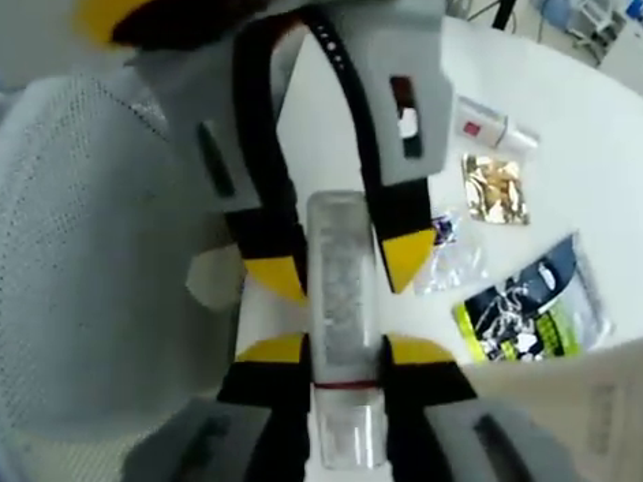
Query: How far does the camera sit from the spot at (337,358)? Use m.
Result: About 0.105 meters.
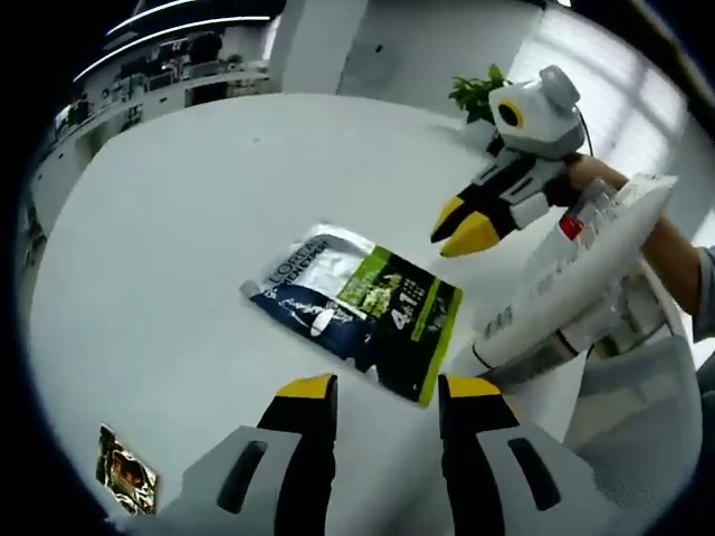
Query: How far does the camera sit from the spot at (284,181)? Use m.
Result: About 0.263 meters.
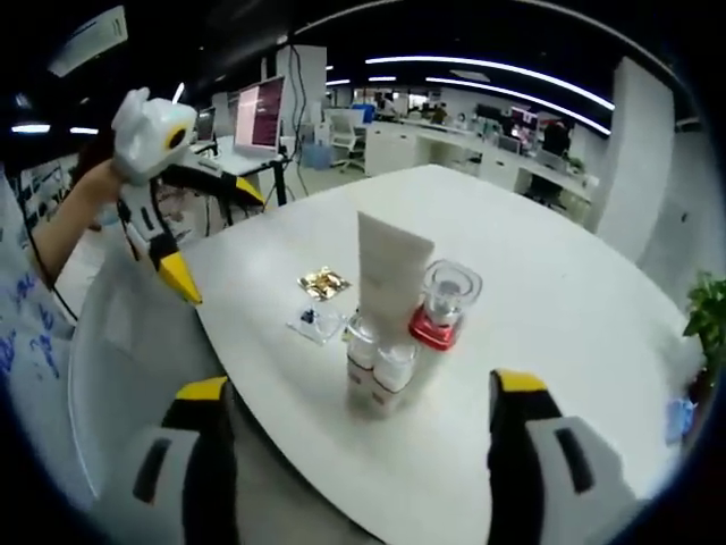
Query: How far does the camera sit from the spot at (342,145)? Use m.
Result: About 3.132 meters.
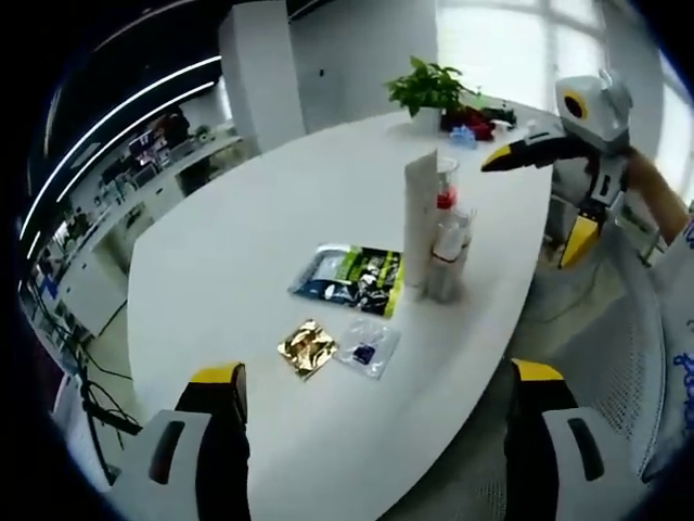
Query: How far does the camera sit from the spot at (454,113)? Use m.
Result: About 0.827 meters.
